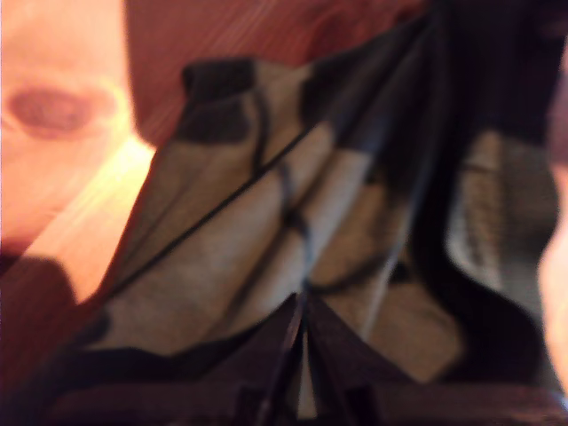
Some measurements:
Operator: distance camera the wrinkled underwear at pixel (267,222)
[mm] Use a full sentence.
Robot: The wrinkled underwear at pixel (267,222) appears at a camera distance of 127 millimeters.
Operator: is point (153,88) further away than 79 millimeters from cam
True or false?
Robot: true
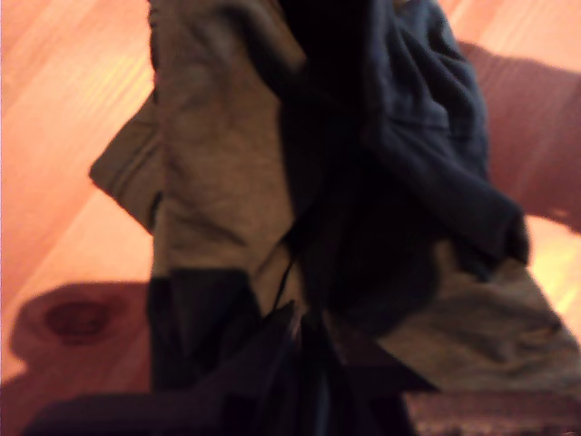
Operator: distance camera point (146,343)
[mm] Use a full sentence.
Robot: Point (146,343) appears at a camera distance of 160 millimeters.
Operator: is point (19,286) further away than 300 millimeters from cam
True or false?
Robot: false
